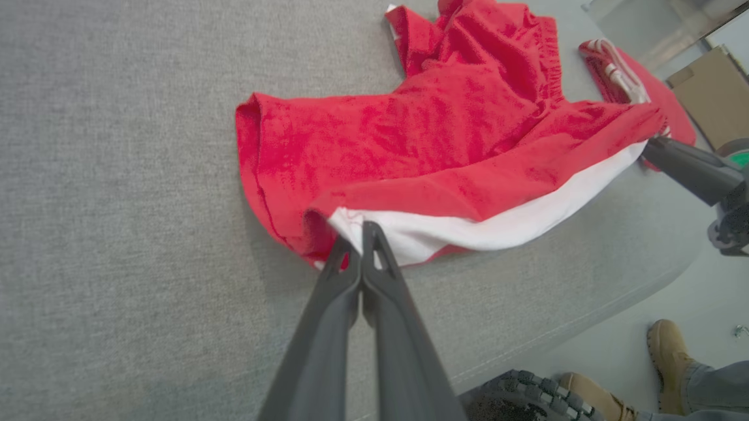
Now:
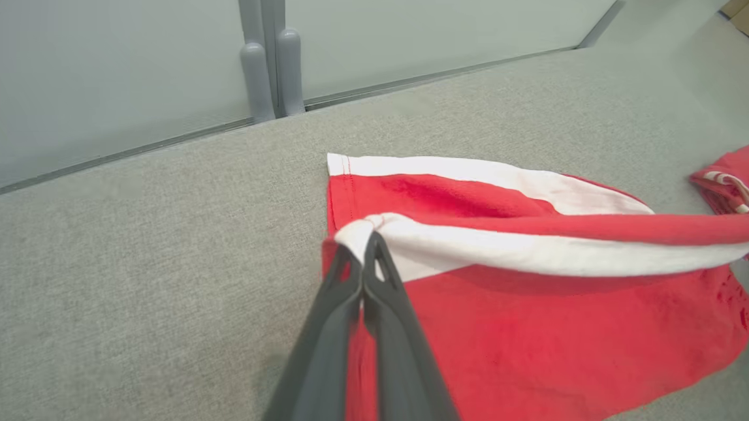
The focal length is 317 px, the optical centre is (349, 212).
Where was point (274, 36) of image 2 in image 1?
out of view
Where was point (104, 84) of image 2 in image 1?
out of view
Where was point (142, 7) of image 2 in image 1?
out of view
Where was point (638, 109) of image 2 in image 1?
[555, 9]
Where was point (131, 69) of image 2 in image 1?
out of view
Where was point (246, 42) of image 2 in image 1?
out of view
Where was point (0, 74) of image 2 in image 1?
out of view
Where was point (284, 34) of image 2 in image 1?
out of view
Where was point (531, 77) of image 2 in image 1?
out of view
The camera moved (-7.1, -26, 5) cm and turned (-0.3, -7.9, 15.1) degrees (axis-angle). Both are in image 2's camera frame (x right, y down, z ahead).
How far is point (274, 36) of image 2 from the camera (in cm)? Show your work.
Same point in image 1: out of view, so can't triangulate
Depth by eye ≈ 49.6 cm
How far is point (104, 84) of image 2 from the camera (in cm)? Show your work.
Same point in image 1: out of view, so can't triangulate
Depth by eye ≈ 42.5 cm
